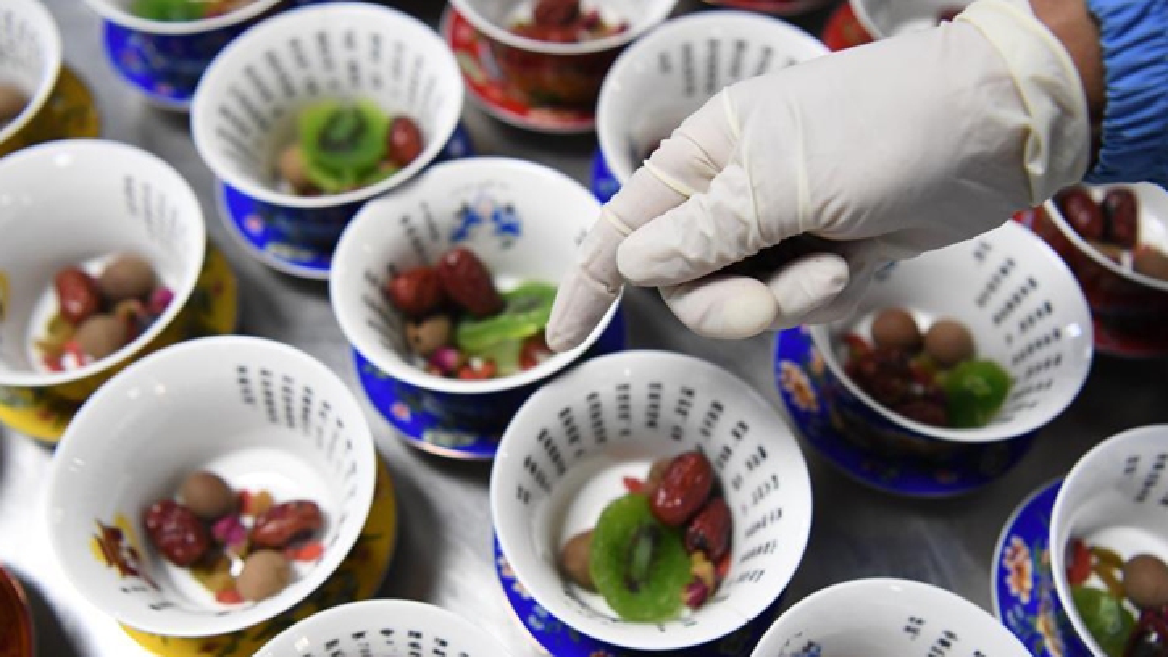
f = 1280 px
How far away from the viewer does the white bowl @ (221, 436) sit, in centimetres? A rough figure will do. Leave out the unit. 47
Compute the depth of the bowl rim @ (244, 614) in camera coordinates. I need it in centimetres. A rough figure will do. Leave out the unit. 39
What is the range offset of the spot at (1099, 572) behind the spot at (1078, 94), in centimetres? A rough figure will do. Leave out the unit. 9
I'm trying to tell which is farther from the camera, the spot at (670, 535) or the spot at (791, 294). spot at (670, 535)
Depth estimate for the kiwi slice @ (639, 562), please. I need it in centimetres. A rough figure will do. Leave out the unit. 44
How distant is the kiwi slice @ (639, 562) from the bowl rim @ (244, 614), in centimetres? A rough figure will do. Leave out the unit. 13
